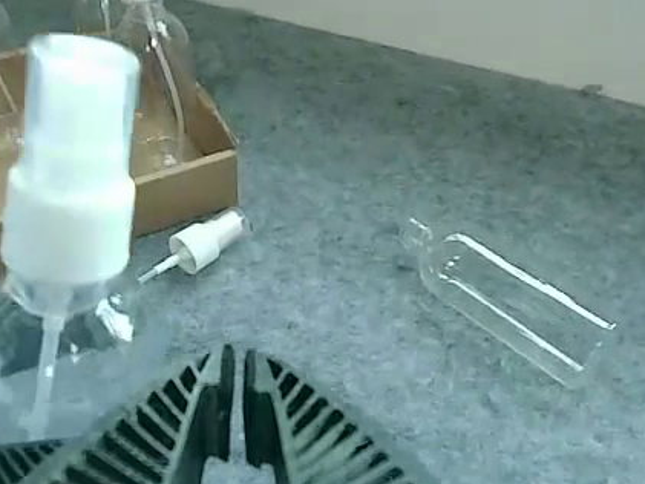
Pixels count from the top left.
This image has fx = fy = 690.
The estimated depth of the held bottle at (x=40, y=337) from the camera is 134mm.
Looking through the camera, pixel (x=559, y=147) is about 448mm away.
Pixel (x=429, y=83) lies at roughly 491mm from the camera.
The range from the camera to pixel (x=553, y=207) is 412mm.
